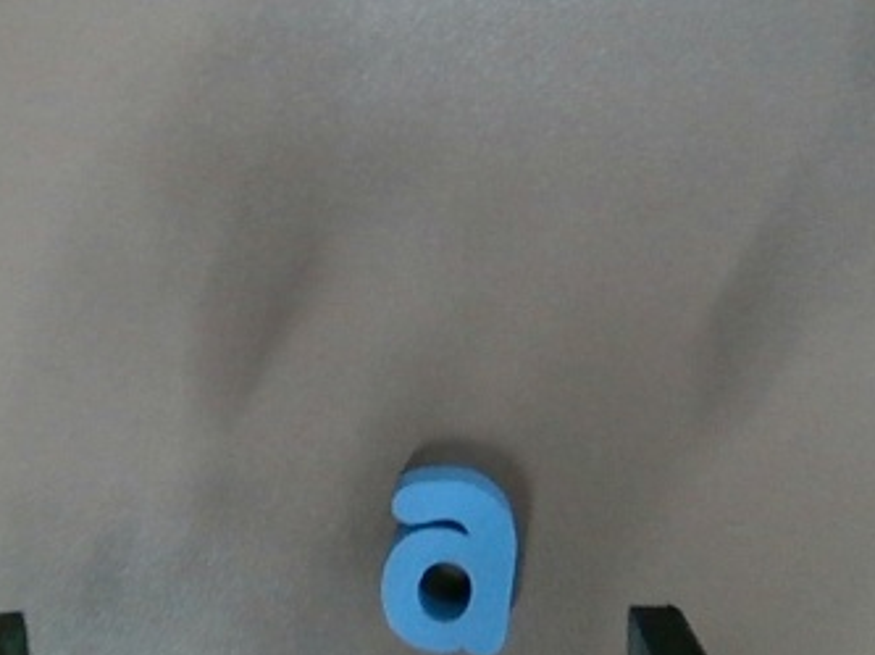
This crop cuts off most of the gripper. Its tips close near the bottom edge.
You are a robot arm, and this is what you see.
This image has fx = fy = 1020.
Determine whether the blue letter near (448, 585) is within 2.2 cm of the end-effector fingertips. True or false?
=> False.
